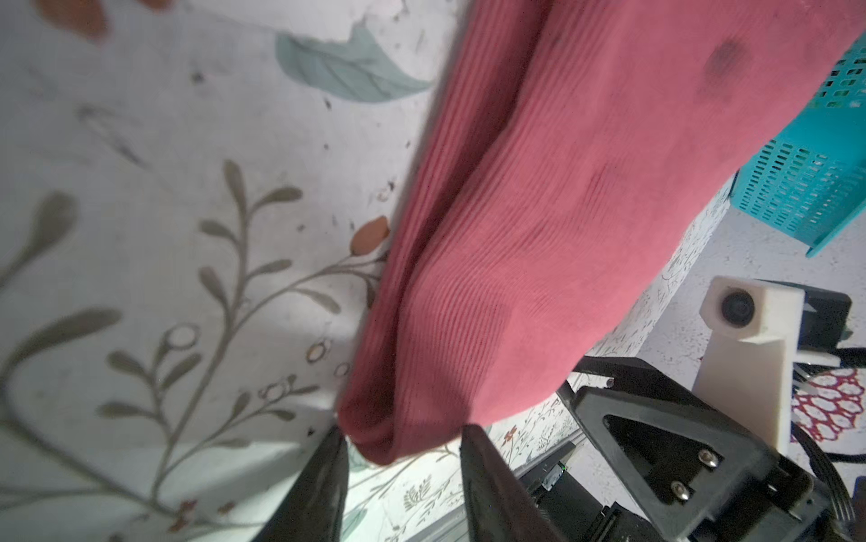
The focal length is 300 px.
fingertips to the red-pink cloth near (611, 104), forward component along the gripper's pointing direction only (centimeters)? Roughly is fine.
around 2 centimeters
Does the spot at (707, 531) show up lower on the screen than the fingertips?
yes
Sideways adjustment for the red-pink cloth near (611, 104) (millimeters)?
51 millimeters to the right
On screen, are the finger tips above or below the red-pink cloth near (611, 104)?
below
